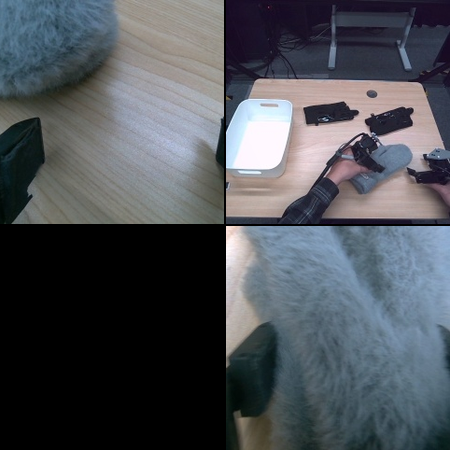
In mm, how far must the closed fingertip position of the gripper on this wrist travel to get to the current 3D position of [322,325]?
32

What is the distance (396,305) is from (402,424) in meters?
0.05

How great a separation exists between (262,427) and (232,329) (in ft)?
0.16

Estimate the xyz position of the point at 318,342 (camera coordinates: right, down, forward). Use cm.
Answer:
(-0.8, 0.2, 8.2)

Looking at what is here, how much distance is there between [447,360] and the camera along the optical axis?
0.266 ft

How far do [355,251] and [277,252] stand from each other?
36 millimetres

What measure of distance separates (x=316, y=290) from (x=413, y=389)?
0.182ft

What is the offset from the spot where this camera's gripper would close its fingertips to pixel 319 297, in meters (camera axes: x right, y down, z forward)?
(-0.016, -0.019, -0.026)

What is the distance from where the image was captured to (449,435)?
7.2 centimetres

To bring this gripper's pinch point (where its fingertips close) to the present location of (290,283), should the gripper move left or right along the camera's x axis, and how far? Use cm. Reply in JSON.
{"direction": "left", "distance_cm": 2.8}

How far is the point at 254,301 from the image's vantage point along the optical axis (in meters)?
0.09

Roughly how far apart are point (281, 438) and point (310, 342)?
0.04 meters

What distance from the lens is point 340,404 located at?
0.08m

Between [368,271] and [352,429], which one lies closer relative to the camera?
[352,429]

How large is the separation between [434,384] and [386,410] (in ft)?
0.07

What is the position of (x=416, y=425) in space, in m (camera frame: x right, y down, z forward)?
(0.028, 0.031, 0.071)

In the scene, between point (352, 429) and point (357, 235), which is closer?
point (352, 429)

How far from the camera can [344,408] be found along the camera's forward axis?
7.5 cm

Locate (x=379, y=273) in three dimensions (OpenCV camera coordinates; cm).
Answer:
(1.9, -3.0, 9.4)

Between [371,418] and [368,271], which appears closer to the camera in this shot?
[371,418]

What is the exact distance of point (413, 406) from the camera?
7.3 cm

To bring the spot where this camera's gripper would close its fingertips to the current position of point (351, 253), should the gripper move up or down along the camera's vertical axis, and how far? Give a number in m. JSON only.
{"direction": "up", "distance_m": 0.043}

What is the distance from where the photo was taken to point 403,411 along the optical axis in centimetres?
7.2

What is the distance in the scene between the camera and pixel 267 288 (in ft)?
0.30

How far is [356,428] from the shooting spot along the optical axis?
73 millimetres
